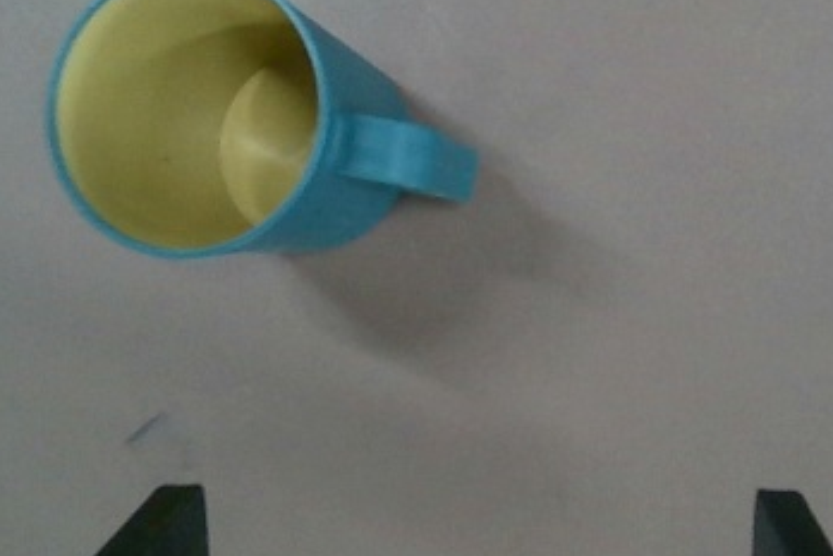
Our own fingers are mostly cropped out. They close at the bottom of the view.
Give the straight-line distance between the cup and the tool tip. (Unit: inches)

around 8.9 inches

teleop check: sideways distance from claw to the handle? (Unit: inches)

left by 1.2 inches

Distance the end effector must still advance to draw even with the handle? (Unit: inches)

around 3.9 inches

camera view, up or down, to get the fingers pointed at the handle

up

